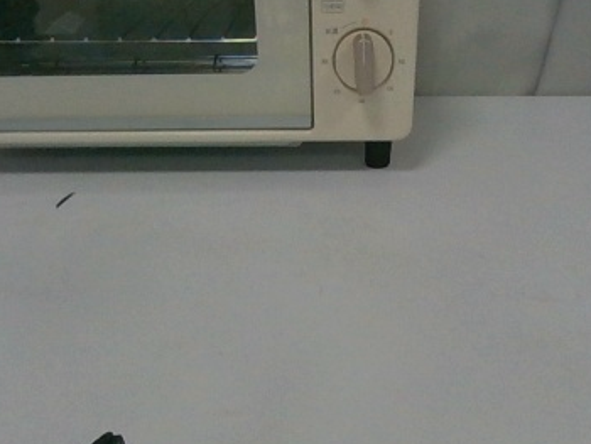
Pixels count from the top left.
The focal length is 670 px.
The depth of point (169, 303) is 14.5 inches.
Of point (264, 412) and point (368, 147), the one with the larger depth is point (368, 147).
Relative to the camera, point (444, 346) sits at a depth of 12.9 inches.
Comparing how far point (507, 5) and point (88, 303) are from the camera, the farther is point (507, 5).
